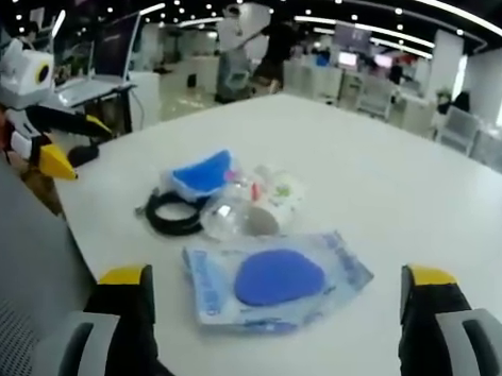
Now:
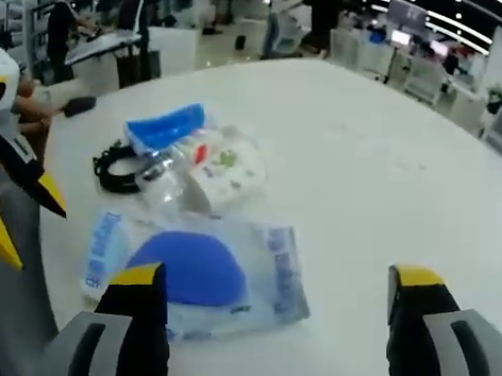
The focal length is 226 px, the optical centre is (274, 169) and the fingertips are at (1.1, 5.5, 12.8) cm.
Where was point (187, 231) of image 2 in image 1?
[270, 249]
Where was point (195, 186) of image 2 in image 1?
[265, 216]
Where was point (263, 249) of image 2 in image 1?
[325, 248]
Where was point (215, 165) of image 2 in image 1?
[277, 197]
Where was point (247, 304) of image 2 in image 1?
[332, 285]
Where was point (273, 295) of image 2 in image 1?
[345, 275]
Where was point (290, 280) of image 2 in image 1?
[352, 262]
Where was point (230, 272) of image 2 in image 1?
[311, 270]
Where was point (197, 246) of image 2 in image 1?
[281, 259]
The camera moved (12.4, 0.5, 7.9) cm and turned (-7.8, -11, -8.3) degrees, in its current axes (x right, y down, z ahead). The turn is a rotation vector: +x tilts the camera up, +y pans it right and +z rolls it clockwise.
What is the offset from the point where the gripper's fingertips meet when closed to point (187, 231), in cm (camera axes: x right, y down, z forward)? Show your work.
In image 1: (270, 249)
Lens distortion: small
With the camera's turn undone = (270, 249) rotated by (7.8, 11, 8.3) degrees = (304, 218)
Shift in x = 304 − 187 = 117 px
Pixels from centre = 304 − 274 = 30 px
Depth = (focal length × move right − pixels from centre × move ahead) / shift = (226 × 12.4 − 30 × 7.9) / 117 = (2802.4 − 237) / 117 = 2565.4 / 117 = 21.9 cm
Right of the camera ≈ -9.2 cm
Down from the camera ≈ 6.4 cm
From the fingertips = (right, down, depth) − fingertips = (-9.2, 6.4, 21.9) − (1.1, 5.5, 12.8) = (-10.3, 0.9, 9.1) cm
Is that point where the fingertips would close? no
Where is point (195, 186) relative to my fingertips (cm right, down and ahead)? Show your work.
In image 1: (265, 216)
Lens distortion: small
With the camera's turn undone = (265, 216) rotated by (7.8, 11, 8.3) degrees = (304, 186)
Shift in x = 304 − 195 = 109 px
Pixels from centre = 304 − 274 = 30 px
Depth = (focal length × move right − pixels from centre × move ahead) / shift = (226 × 12.4 − 30 × 7.9) / 109 = (2802.4 − 237) / 109 = 2565.4 / 109 = 23.5 cm
Right of the camera ≈ -8.7 cm
Down from the camera ≈ 1.8 cm
From the fingertips = (right, down, depth) − fingertips = (-8.7, 1.8, 23.5) − (1.1, 5.5, 12.8) = (-9.8, -3.7, 10.7) cm
Is that point where the fingertips would close? no
